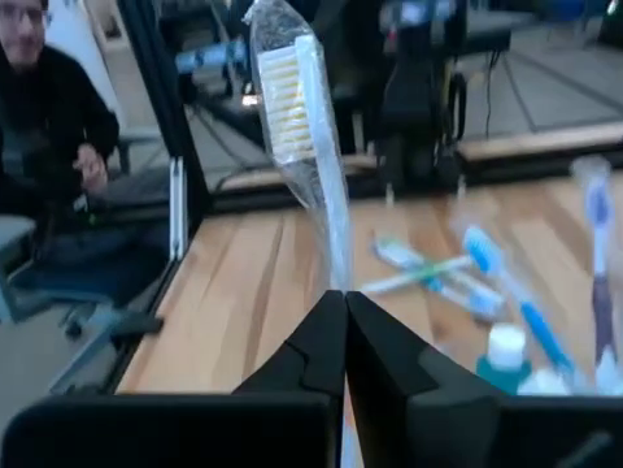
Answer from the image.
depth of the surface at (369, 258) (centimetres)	54.3
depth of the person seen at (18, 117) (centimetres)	62.7
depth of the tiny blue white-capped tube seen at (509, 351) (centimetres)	27.4
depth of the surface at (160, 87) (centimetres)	58.5
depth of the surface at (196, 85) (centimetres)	27.2
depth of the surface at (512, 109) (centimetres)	330.7
